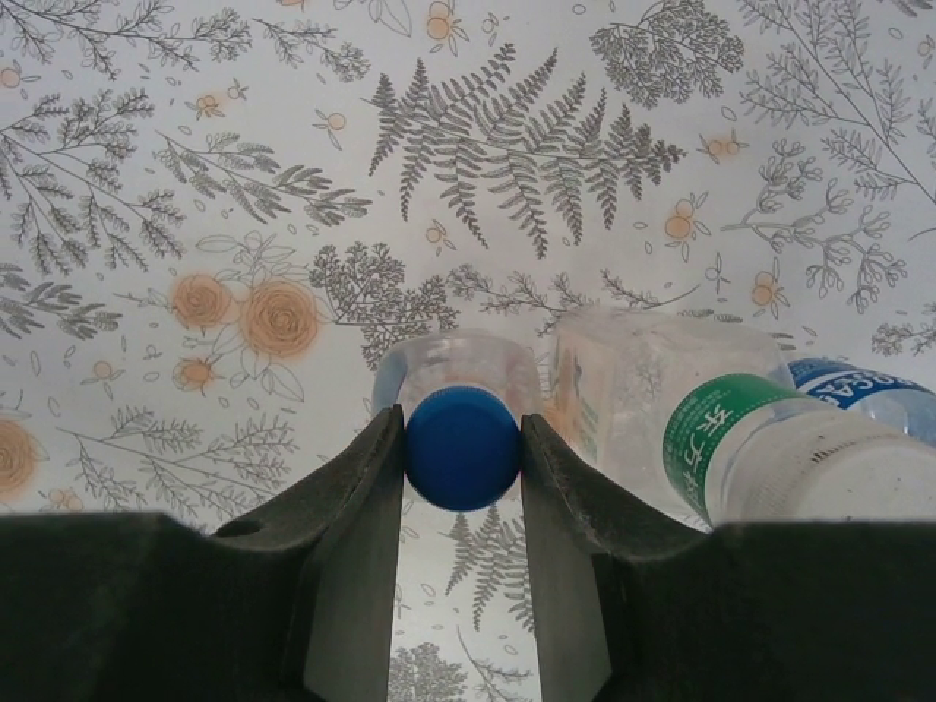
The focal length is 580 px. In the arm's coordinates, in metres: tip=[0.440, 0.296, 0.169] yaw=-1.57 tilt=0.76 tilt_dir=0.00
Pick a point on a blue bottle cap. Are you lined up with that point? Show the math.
Blue bottle cap: pixel (462, 446)
Where the gripper would land if lowered straight down: (464, 422)
Gap right in the image ≈ 0.000 m
Gap up in the image ≈ -0.004 m
Image right, in the arm's axes = (cos(yaw), sin(yaw)) = (cos(-1.57), sin(-1.57)) = (0.001, -1.000)
Image up, in the arm's axes = (-sin(yaw), cos(yaw)) = (1.000, 0.001)
Move = gap right × image right + gap up × image up = 0.000 × (0.001, -1.000) + (-0.004) × (1.000, 0.001) = (-0.004, 0.000) m
Goal = tip + move = (0.440, 0.296) + (-0.004, 0.000) = (0.436, 0.296) m
Distance to move = √((-0.004)² + 0.000²) = 0.004 m
Lined up (within 0.02 m)? 0.004 < 0.02, so yes
